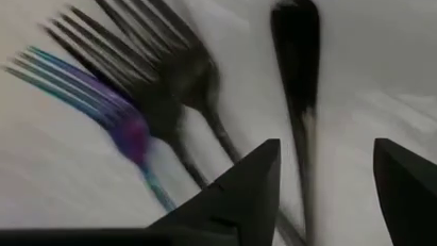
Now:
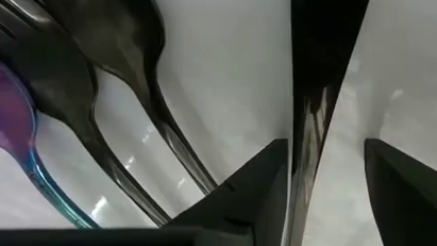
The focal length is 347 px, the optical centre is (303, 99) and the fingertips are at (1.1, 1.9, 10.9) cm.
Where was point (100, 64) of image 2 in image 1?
[184, 102]
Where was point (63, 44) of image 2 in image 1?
[163, 90]
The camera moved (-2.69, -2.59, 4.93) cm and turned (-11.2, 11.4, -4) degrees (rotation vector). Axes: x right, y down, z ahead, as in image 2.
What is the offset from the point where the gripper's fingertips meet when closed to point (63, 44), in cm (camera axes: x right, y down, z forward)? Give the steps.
Same point in image 1: (163, 90)
Lens distortion: small
Corrected for the turn = (163, 90) rotated by (11.2, -11.4, 4) degrees = (72, 2)
Shift in y = 2 - 44 = -42 px
Pixels from centre = 2 - 99 = -97 px
Depth = (focal length × move down - pixels from centre × move ahead) / shift = (347 × (-2.59) - (-97) × 4.93) / (-42) = (-898.73 - (-478.21)) / (-42) = -420.52 / (-42) = 10.0 cm
Right of the camera = (x - centre x) × depth / focal length = (63 - 303) × 10.0 / 347 = -6.9 cm
Down from the camera = (y - centre y) × depth / focal length = (44 - 99) × 10.0 / 347 = -1.6 cm
Offset = (right, down, depth) - fingertips = (-6.9, -1.6, 10.0) - (1.1, 1.9, 10.9) = (-8.0, -3.5, -0.9) cm
Between the fingers? no
